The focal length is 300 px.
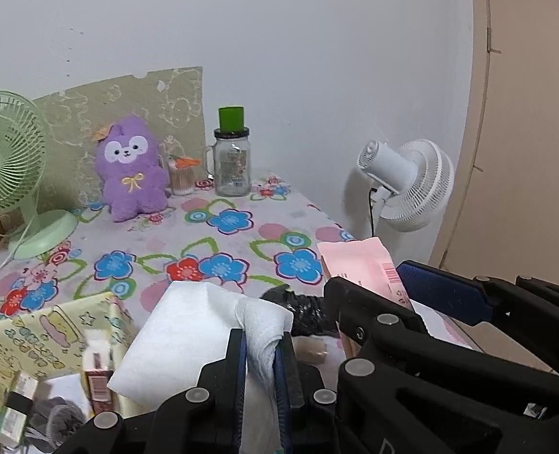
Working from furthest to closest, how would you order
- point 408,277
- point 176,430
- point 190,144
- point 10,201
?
point 190,144 > point 10,201 > point 408,277 > point 176,430

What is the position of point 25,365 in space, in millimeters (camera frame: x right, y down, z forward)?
(-251, 129, 187)

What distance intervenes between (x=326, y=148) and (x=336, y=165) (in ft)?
0.23

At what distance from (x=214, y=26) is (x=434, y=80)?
2.631 ft

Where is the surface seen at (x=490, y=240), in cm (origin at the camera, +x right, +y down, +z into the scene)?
(88.5, 2.5, 101.0)

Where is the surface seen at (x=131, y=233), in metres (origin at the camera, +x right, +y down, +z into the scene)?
(-0.269, 0.007, 0.491)

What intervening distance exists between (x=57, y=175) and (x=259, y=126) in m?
0.51

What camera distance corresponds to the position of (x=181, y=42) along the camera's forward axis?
545 millimetres

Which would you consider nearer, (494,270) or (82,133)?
(82,133)

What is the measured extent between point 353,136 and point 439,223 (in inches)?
28.17

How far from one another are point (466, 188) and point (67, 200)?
1.42 meters

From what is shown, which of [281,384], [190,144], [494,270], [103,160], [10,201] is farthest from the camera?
[494,270]

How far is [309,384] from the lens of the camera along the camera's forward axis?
0.08 metres

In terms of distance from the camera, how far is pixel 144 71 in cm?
54.1

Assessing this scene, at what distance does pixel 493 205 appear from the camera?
3.206 ft

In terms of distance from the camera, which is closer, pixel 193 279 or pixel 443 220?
pixel 193 279

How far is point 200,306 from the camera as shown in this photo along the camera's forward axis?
0.14m

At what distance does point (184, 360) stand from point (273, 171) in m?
0.72

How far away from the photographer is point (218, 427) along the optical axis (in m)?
0.06

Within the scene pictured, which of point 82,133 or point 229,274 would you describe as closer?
point 229,274

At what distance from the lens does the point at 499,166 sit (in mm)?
920

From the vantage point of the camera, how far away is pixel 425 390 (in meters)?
0.05

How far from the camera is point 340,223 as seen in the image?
1.02 metres
